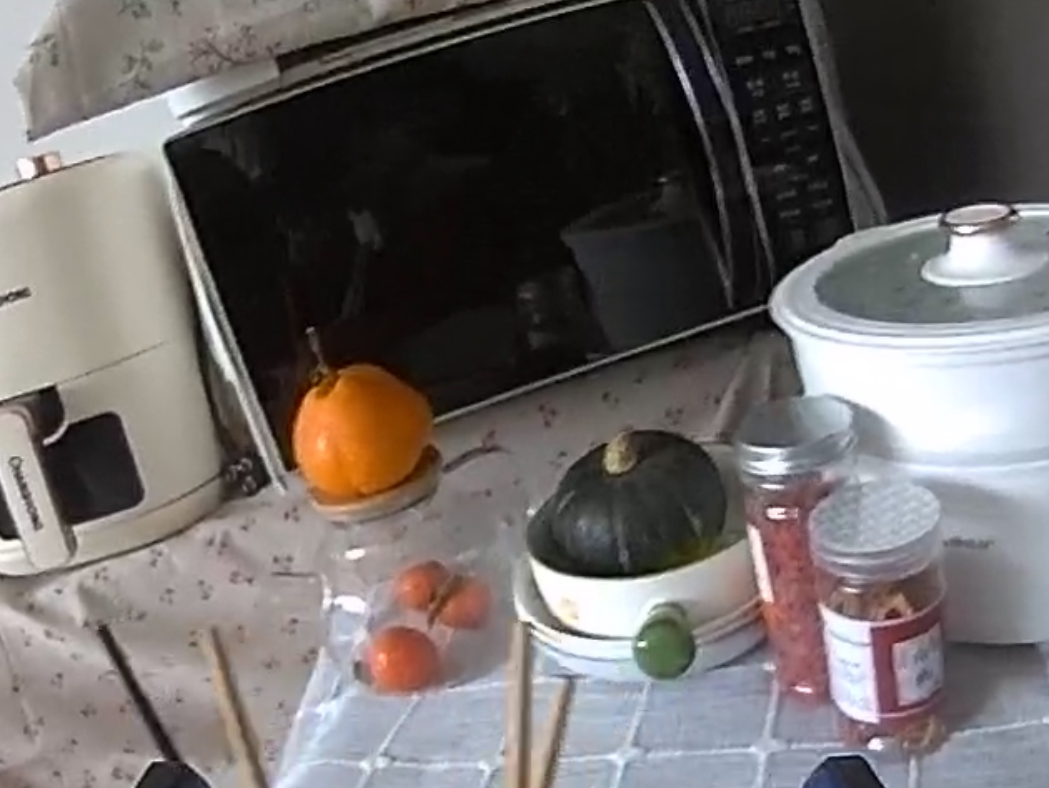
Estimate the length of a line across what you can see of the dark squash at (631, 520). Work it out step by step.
Physical span: about 7.6 cm
Edge pixels: (612, 439), (645, 573)
Span in the image = sqrt((645 - 612)^2 + (573 - 439)^2) = 138 px
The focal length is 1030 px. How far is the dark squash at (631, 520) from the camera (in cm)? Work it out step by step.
Distance from the camera = focal length * physical span / span in the image = 1030 * 7.6 / 138 = 56.7 cm
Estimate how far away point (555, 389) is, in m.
0.719
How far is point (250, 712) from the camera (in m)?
0.763
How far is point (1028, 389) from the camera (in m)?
0.396
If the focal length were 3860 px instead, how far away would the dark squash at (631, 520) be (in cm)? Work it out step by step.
Distance from the camera = focal length * physical span / span in the image = 3860 * 7.6 / 138 = 212.6 cm
